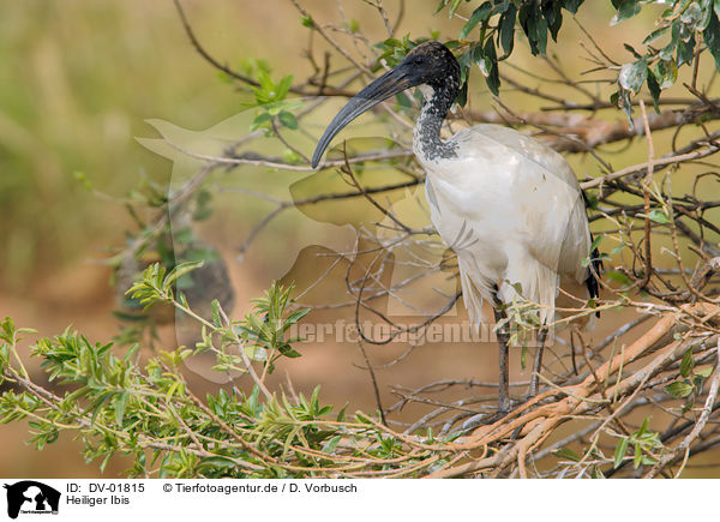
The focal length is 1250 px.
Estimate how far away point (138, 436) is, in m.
1.318
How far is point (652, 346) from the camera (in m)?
1.371
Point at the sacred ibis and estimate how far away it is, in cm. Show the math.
Pixel: (489, 201)
Edges: (402, 64), (586, 316)
Size in the image = sqrt((586 - 402)^2 + (316 - 64)^2) = 312 px
Real size ≈ 38.0 cm
Distance from the camera = focal length * real size / size in the image = 1250 * 38.0 / 312 = 152.2 cm
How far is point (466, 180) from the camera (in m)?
1.488
